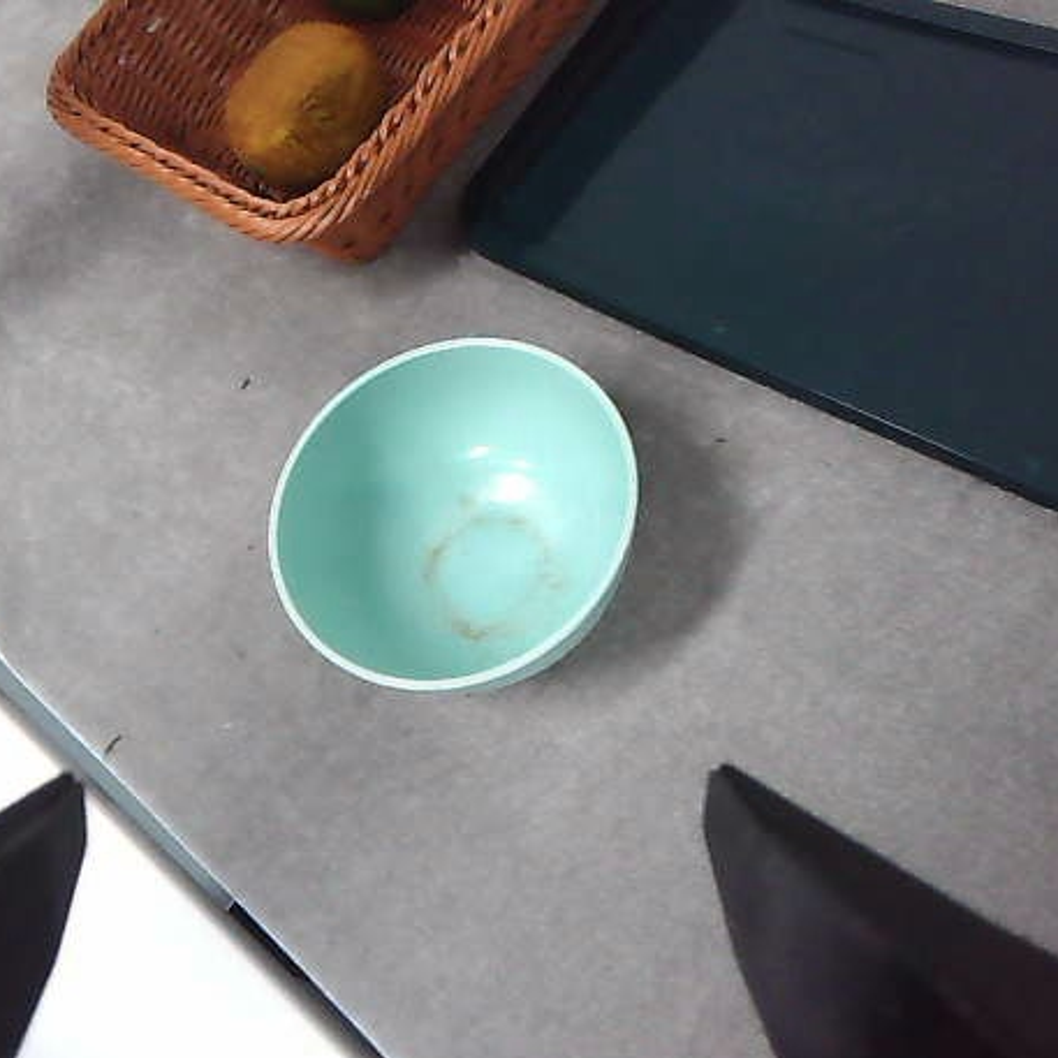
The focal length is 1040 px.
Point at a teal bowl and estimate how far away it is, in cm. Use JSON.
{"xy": [452, 519], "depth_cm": 38.1}
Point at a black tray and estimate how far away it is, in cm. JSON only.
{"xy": [853, 197], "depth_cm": 37.3}
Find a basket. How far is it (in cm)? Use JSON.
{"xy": [137, 86], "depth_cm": 49.4}
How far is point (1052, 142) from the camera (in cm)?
35.4
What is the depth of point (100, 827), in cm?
38.7
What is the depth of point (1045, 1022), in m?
0.071
